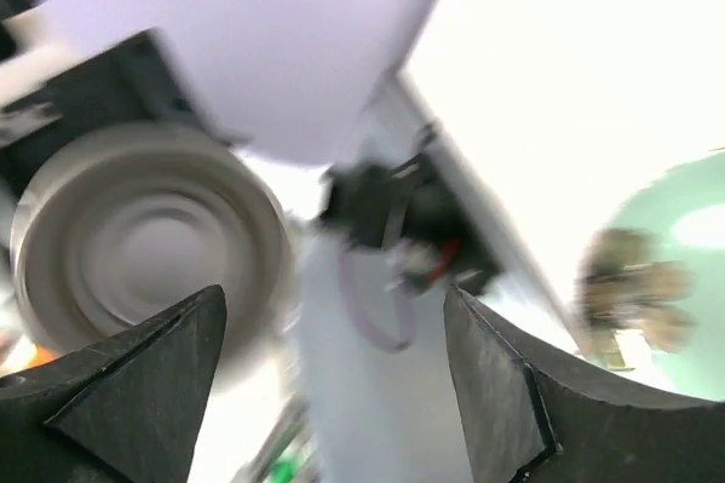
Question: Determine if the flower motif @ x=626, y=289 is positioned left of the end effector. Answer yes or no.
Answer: No.

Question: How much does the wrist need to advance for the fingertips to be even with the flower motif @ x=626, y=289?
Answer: 4.2 in from the fingertips.

